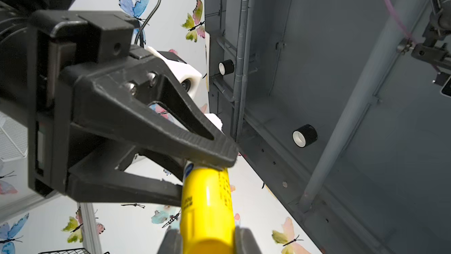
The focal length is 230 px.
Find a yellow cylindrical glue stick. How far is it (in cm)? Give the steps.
Pixel: (206, 211)
Opposite edges: (180, 219), (234, 222)
Apparent size = √((234 - 180)² + (222 - 219)²) = 54 px
Physical size ≈ 2.2 cm
Distance = focal length · physical size / apparent size = 230 · 2.2 / 54 = 9.4 cm
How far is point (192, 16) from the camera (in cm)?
73.0
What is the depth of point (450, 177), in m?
1.68
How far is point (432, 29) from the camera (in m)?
0.41
